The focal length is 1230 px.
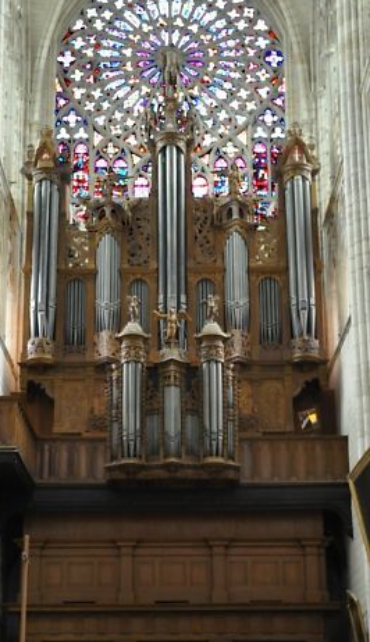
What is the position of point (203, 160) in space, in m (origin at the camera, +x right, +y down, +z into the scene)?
(0.44, -3.80, 29.26)

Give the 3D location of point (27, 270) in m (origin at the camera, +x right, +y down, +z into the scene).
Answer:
(-3.47, -1.12, 27.08)

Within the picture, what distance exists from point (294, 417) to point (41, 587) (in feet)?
20.7

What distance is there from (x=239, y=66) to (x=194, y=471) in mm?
11815

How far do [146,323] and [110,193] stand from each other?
314cm

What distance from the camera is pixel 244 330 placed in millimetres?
26011

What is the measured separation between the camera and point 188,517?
2396 centimetres

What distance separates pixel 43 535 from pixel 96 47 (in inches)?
506

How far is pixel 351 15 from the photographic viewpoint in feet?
74.2

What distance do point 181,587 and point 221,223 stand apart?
816 centimetres

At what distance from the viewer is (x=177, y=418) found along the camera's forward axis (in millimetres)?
23117

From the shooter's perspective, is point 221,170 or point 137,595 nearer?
point 137,595

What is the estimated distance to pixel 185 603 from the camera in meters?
23.1

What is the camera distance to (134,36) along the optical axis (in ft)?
101

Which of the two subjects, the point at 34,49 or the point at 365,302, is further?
the point at 34,49

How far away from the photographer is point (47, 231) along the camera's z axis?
26688 mm

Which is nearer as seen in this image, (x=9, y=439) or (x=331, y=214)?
(x=9, y=439)

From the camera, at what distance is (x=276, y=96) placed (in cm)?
3000

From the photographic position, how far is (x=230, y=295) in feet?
86.1

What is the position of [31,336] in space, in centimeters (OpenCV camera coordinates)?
(-321, 33, 2570)

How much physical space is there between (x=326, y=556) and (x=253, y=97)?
38.0ft
